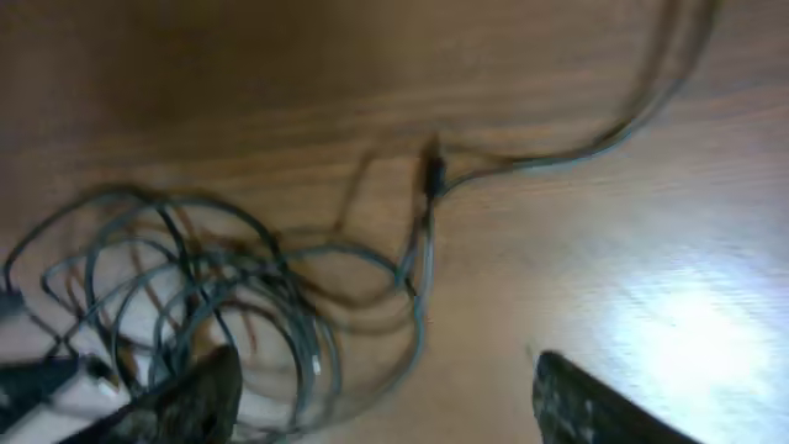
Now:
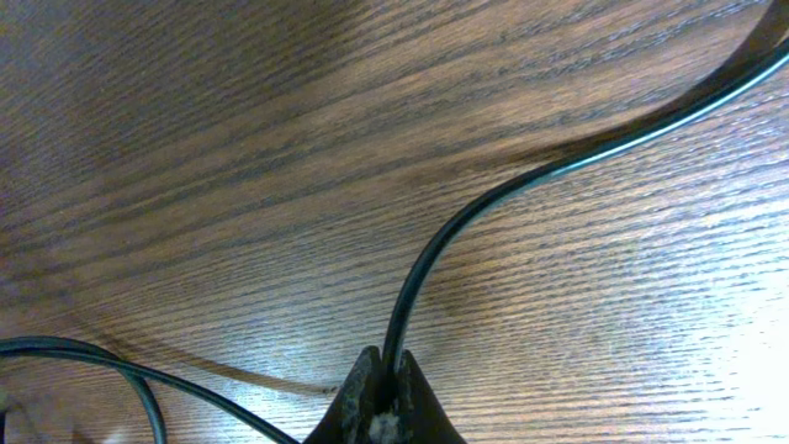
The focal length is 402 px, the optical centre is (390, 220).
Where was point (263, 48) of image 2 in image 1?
[344, 62]
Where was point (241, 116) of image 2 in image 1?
[320, 99]
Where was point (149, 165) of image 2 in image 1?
[242, 116]
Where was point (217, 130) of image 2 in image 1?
[301, 104]
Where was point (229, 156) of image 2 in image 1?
[307, 121]
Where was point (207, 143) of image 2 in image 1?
[292, 110]
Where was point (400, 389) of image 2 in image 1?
on the gripper
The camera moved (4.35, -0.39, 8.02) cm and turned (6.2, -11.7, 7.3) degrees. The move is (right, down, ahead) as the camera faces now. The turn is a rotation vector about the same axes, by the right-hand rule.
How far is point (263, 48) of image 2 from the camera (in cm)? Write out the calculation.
Match in image 1: (344, 62)
Lens distortion: small
Corrected for the turn = (344, 62) rotated by (-6.2, 11.7, -7.3) degrees = (410, 113)
Parallax in x = 410 - 263 = 147 px
Pixels from centre = 410 - 390 = 20 px
Depth = (focal length * move right - pixels from centre * move ahead) / parallax = (402 * 4.35 - 20 * 8.02) / 147 = (1748.7 - 160.4) / 147 = 1588.3 / 147 = 10.8 cm
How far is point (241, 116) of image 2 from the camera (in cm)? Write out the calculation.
Match in image 1: (320, 99)
Lens distortion: small
Corrected for the turn = (320, 99) rotated by (-6.2, 11.7, -7.3) degrees = (392, 151)
Parallax in x = 392 - 241 = 151 px
Pixels from centre = 392 - 390 = 2 px
Depth = (focal length * move right - pixels from centre * move ahead) / parallax = (402 * 4.35 - 2 * 8.02) / 151 = (1748.7 - 16.04) / 151 = 1732.66 / 151 = 11.5 cm
